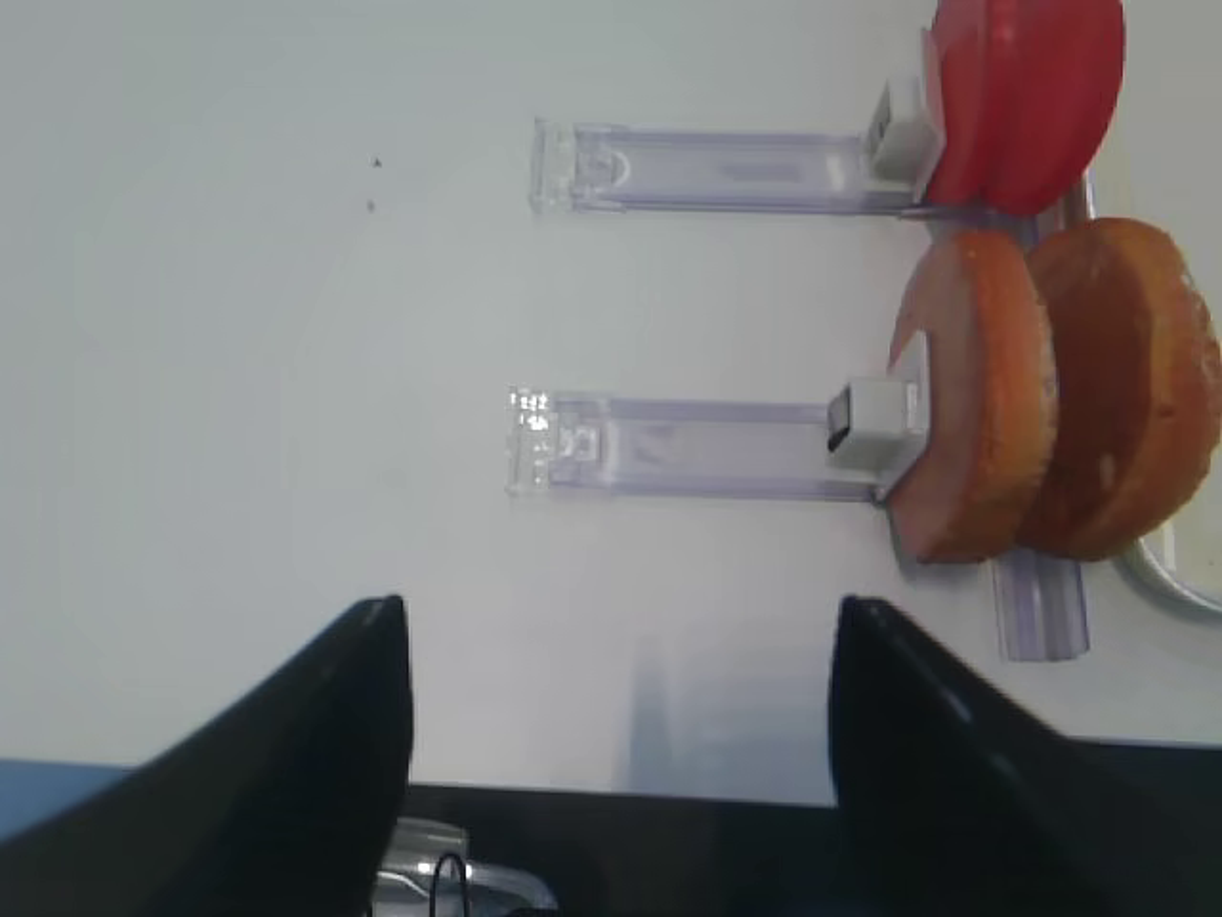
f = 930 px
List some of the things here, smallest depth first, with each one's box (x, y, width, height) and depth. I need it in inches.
1. orange round toy bun: [1020, 220, 202, 340], 9.3 in
2. orange round toy bun: [886, 229, 172, 333], 9.4 in
3. red round toy slice: [983, 0, 142, 216], 11.6 in
4. red round toy slice: [924, 0, 96, 204], 11.8 in
5. shiny metal object: [1119, 531, 103, 84], 11.9 in
6. clear plastic rail: [508, 388, 580, 273], 12.9 in
7. clear plastic rail: [531, 120, 393, 96], 14.5 in

